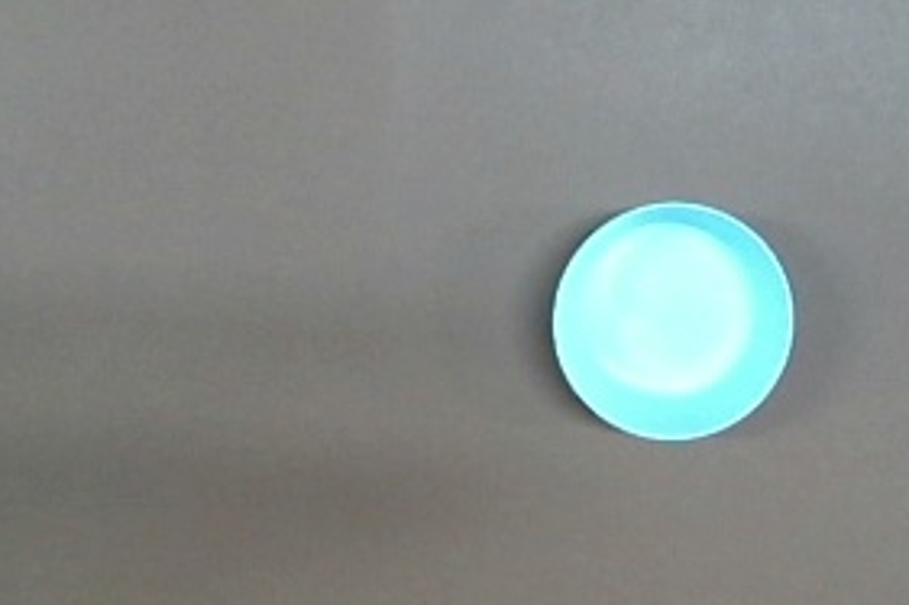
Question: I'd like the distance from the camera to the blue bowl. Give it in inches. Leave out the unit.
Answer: 26.1

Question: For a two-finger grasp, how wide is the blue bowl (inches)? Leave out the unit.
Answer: 4.8

